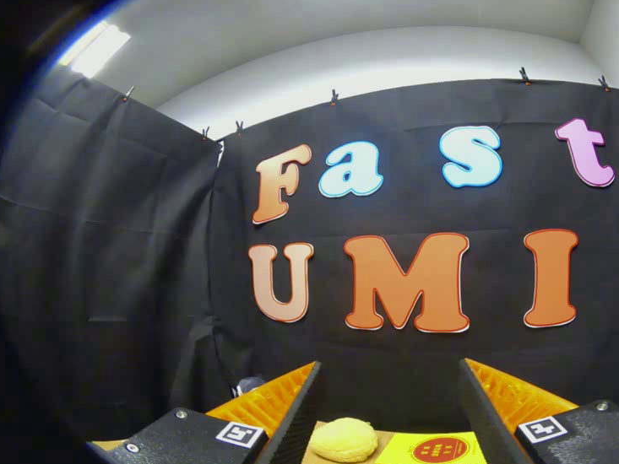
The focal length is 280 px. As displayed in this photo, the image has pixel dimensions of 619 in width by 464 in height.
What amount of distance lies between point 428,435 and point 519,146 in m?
0.97

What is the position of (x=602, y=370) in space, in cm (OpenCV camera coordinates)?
(75.2, 44.0, 32.5)

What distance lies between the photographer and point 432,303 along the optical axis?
65.3cm

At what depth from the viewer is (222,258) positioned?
3.971 feet

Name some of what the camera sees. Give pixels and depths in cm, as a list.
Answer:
- flat yellow packet [434, 453]: 36.4 cm

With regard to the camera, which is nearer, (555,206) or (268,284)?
(555,206)

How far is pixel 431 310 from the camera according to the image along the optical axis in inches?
25.63

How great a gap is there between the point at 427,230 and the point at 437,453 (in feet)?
2.19

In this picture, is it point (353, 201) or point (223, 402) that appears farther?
point (223, 402)

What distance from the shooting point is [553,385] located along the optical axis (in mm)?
408

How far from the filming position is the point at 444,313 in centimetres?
62.9

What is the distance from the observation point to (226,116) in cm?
202.6

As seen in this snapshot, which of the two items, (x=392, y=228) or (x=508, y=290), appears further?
(x=392, y=228)

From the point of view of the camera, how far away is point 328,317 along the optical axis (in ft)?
2.74

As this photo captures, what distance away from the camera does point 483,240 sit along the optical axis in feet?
2.04

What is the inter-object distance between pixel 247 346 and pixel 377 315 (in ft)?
2.06

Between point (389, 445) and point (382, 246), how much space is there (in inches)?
24.60

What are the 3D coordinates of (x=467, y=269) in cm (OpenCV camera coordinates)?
(40.7, 11.1, 63.0)
